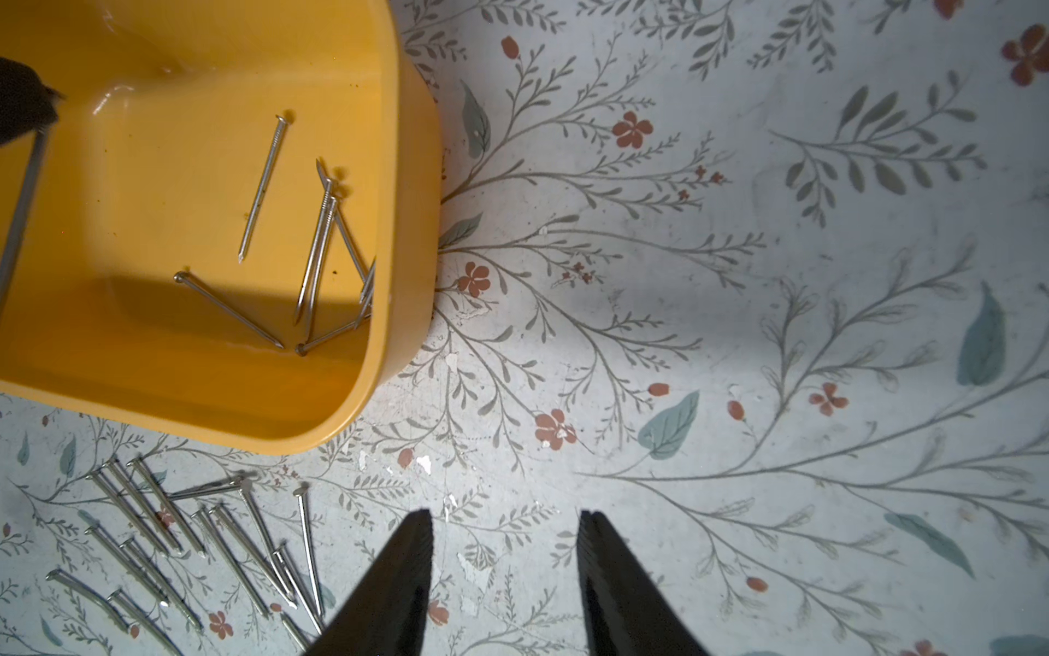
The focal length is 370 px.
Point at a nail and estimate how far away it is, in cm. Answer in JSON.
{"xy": [282, 121], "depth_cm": 18.6}
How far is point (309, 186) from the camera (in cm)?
18.9
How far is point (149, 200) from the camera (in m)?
0.21
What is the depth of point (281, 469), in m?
0.21
